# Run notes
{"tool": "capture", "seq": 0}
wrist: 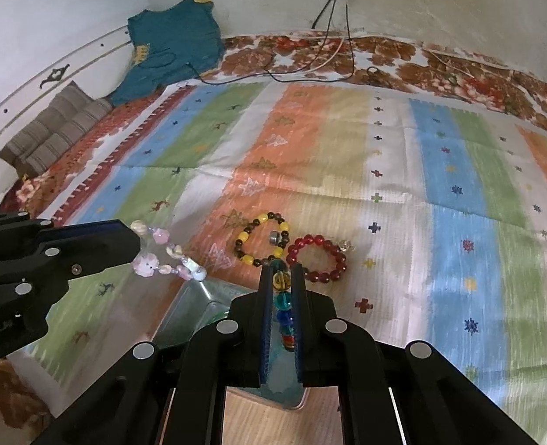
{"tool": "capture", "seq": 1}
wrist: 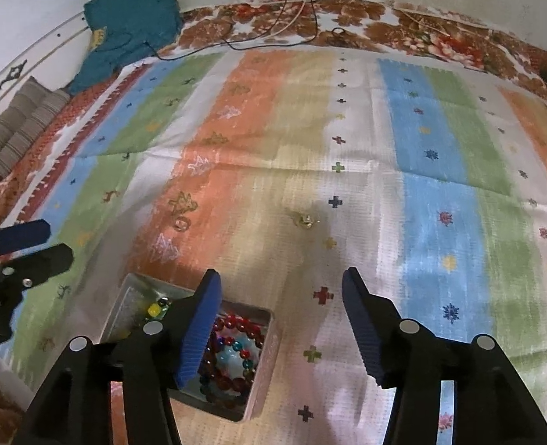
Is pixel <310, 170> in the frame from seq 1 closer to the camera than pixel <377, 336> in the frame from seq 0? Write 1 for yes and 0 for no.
0
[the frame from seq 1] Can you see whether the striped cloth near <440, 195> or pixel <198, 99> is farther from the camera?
Pixel <198, 99>
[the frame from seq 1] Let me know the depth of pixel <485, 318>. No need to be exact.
Around 211mm
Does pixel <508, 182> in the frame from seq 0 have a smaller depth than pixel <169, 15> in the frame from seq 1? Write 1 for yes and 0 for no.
1
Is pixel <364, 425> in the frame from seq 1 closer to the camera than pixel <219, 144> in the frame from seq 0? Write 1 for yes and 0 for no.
1
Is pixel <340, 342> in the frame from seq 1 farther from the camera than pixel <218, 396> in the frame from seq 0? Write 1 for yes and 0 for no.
1
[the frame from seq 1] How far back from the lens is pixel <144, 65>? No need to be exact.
Around 633mm
